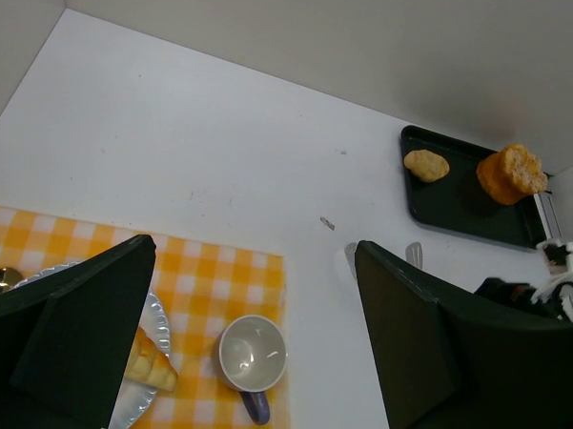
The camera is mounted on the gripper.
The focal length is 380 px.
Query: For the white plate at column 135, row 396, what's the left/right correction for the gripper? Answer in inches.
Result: Left: 5.7 in.
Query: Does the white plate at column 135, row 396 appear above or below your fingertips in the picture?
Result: Below.
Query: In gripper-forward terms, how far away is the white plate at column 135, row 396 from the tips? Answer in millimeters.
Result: Roughly 17 mm.
